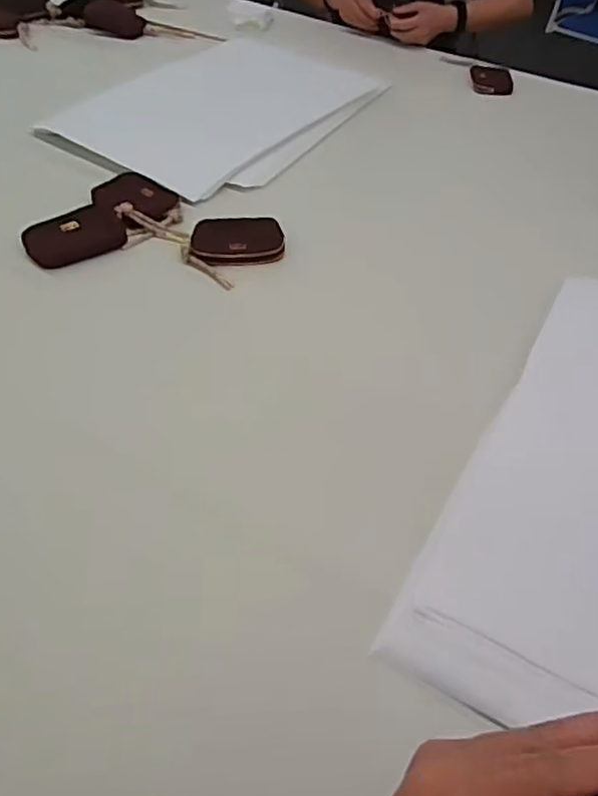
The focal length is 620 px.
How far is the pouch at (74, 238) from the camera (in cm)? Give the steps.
Opposite edges: (26, 254), (123, 222)
Physical size: about 13.0 cm
Apparent size = sqrt((123 - 26)^2 + (254 - 222)^2) = 102 px
Distance = focal length * physical size / apparent size = 620 * 13.0 / 102 = 79.0 cm
